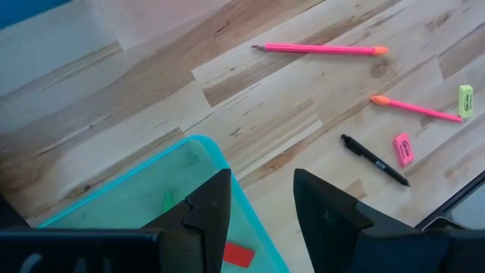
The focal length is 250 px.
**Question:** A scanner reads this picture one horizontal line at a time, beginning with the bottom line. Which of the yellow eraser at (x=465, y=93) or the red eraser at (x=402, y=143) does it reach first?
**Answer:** The red eraser.

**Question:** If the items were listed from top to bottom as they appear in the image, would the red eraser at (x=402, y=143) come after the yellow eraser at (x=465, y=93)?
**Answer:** Yes.

